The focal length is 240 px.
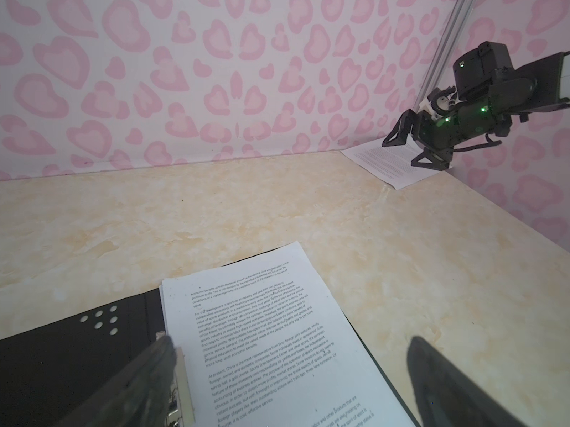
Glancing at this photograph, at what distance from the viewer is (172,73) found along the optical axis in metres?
0.490

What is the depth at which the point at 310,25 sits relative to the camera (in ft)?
1.764

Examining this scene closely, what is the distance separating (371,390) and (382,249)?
223 millimetres

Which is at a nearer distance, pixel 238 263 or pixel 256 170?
pixel 238 263

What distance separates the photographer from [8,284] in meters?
0.311

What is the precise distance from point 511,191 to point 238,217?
0.694m

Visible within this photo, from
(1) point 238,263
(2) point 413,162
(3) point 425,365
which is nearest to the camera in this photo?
(3) point 425,365

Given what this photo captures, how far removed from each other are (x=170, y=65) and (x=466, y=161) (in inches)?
31.67

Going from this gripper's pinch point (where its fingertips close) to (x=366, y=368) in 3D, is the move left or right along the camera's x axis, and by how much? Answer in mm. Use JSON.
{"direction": "right", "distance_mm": 94}

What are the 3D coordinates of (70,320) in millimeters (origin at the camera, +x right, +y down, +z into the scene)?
(-253, 118, 285)

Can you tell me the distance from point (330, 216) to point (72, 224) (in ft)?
1.470

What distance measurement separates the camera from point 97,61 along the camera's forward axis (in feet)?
1.439

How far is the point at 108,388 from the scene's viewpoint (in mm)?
69

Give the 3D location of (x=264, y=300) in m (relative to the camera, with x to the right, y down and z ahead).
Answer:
(-0.028, 0.111, 0.329)

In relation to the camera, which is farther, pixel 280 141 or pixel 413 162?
pixel 280 141

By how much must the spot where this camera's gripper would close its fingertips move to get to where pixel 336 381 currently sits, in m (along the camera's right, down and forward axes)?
(0.057, 0.124, 0.170)

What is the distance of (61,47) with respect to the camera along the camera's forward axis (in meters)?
0.411

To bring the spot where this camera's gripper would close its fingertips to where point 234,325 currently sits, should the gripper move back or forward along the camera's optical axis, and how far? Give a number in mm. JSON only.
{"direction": "forward", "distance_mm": 204}

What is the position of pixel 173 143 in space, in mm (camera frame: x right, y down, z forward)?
(-262, -155, 567)

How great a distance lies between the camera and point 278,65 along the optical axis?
558 mm

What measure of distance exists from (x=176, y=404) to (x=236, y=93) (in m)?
0.544

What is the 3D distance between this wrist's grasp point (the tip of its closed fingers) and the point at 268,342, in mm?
217

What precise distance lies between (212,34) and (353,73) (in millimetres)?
366

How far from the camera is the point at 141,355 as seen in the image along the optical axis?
0.082 meters

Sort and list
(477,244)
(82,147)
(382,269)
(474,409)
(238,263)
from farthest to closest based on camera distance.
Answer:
(82,147)
(477,244)
(382,269)
(238,263)
(474,409)

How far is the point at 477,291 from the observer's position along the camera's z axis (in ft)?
1.257
